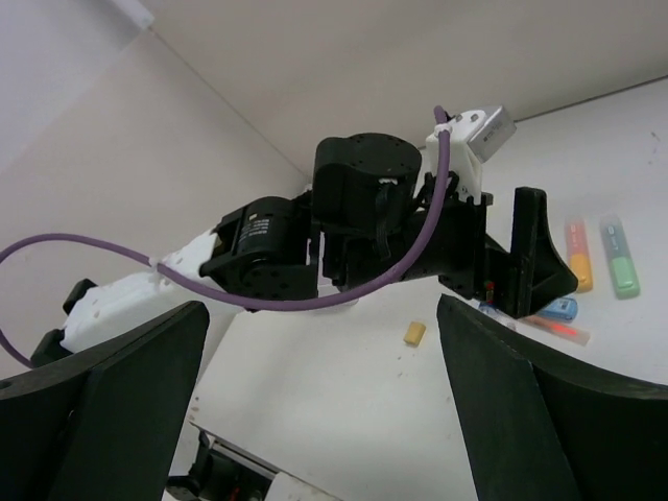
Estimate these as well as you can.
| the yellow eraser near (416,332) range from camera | 62 centimetres |
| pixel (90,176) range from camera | 85 centimetres |
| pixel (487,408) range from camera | 10 centimetres |
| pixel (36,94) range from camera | 80 centimetres |
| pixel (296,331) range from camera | 83 centimetres |
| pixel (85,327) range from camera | 36 centimetres |
